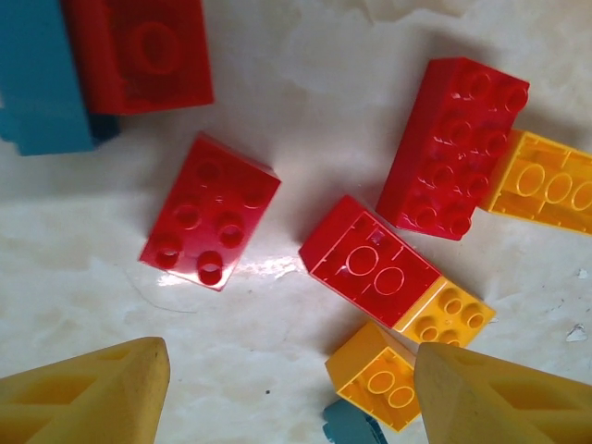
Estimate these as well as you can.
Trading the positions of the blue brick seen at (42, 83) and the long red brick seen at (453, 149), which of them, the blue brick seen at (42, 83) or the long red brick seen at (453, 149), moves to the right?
the blue brick
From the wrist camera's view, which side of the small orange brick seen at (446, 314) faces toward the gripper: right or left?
left
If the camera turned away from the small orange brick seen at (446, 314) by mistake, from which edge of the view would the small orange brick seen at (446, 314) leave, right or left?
right
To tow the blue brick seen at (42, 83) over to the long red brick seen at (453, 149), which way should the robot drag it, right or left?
right
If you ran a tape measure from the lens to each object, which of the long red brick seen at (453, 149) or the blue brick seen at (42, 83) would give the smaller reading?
the blue brick
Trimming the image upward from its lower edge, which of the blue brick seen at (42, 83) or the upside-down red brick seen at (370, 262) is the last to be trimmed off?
the blue brick
